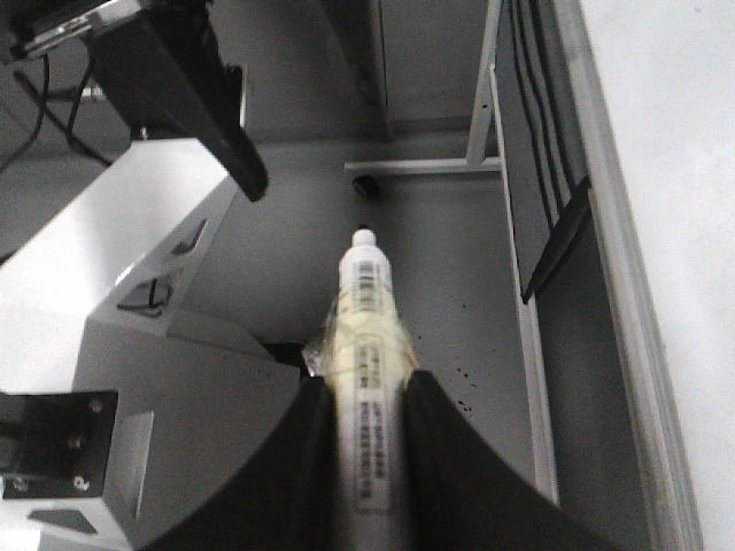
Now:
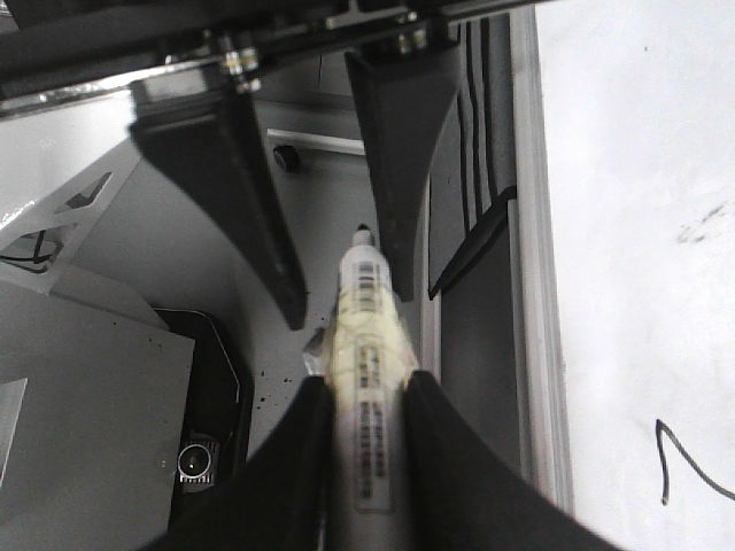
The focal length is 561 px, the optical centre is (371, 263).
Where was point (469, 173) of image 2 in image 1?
[544, 170]
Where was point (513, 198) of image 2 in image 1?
[590, 186]
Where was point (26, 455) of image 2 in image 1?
[161, 485]
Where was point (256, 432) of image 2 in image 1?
hidden
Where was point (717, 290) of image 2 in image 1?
out of view
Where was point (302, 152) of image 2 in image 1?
[381, 179]
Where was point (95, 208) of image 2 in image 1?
[197, 253]
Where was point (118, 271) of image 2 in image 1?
[224, 312]
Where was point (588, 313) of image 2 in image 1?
[682, 289]
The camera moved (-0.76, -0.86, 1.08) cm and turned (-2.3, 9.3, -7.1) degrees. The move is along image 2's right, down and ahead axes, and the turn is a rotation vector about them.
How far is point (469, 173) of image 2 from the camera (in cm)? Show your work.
Same point in image 1: (544, 170)
Lens distortion: small
With the camera's turn undone = (544, 170) rotated by (2.3, -9.3, 7.1) degrees = (460, 167)
Disparity in x = 460 - 469 = -9 px, too small to triangulate
Depth by eye ≈ 58.3 cm
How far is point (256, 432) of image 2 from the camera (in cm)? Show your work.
Same point in image 1: hidden, so can't triangulate
Depth by eye ≈ 106.5 cm
